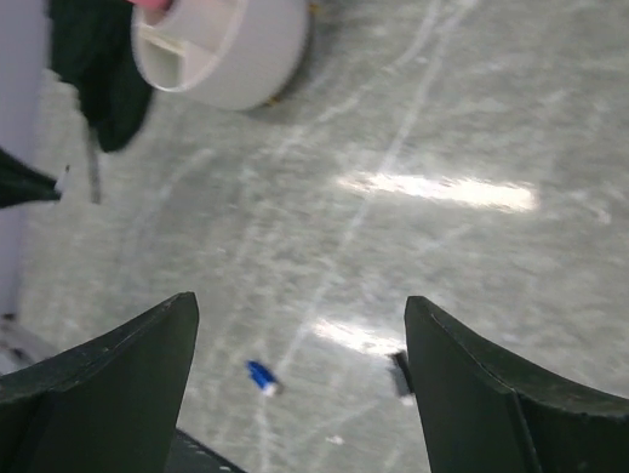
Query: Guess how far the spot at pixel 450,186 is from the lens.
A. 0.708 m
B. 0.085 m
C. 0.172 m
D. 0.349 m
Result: D
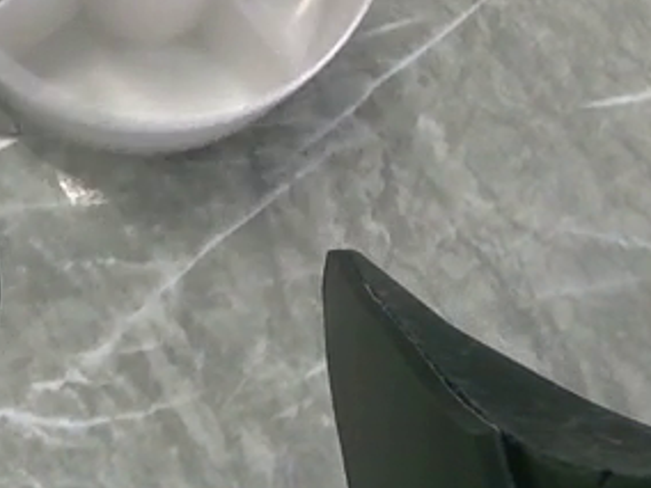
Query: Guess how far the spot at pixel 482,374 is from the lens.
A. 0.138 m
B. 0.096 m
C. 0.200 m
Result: B
